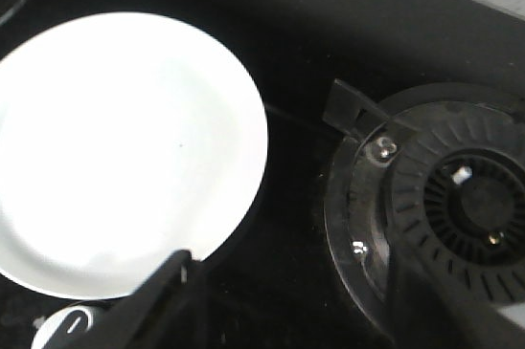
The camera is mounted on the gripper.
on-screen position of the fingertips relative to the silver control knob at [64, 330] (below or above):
above
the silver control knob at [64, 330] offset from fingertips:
left: 108 mm, down: 88 mm and forward: 83 mm
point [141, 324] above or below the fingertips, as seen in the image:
below
